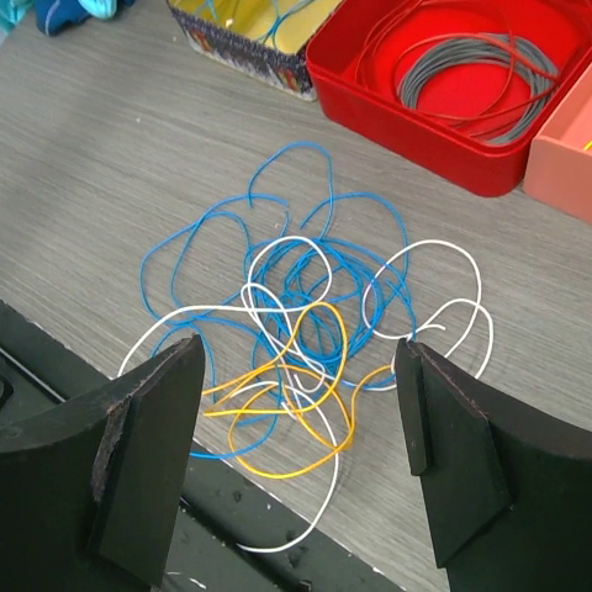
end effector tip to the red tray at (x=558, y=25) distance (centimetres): 38.6
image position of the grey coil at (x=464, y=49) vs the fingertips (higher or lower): higher
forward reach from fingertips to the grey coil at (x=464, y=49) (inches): 12.6
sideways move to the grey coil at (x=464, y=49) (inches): right 5.0
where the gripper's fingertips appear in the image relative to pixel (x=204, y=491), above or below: above
